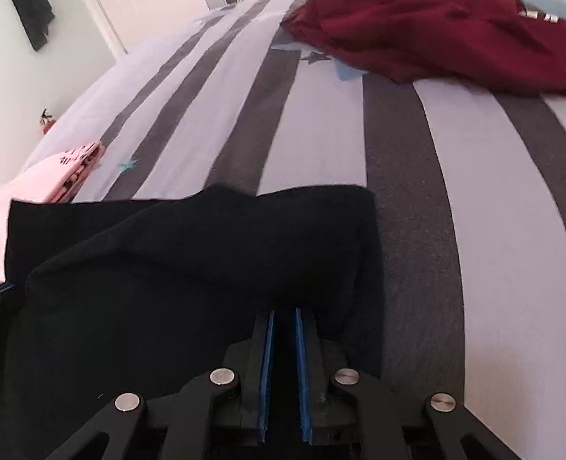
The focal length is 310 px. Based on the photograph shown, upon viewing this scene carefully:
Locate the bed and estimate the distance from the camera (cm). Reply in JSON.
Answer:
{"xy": [509, 215], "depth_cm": 11.3}

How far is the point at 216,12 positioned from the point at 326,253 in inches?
28.61

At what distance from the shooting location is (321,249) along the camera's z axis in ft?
0.40

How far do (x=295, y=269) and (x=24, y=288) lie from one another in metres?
0.21

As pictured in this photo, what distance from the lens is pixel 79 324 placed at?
0.455 ft

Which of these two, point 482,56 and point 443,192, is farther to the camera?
point 482,56

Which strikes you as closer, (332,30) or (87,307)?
(87,307)

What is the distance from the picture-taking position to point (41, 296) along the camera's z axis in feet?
0.53

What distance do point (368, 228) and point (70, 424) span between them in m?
0.17

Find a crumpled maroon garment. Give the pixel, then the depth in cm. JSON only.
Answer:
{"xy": [459, 30], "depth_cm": 15.8}

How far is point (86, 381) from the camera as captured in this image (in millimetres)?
118

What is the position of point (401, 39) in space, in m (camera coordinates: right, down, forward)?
(0.087, -0.142, 0.187)

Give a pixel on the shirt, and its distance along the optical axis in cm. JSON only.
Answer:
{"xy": [185, 280], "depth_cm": 13.2}

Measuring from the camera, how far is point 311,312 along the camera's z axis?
0.11m

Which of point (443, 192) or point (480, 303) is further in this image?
point (443, 192)

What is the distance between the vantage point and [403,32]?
0.593 ft

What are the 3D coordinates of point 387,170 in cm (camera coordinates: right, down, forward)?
(5.3, -3.0, 15.0)

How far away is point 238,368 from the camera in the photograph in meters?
0.08

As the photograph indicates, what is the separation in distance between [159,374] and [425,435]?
4.06 inches

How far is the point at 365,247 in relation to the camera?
4.87 inches
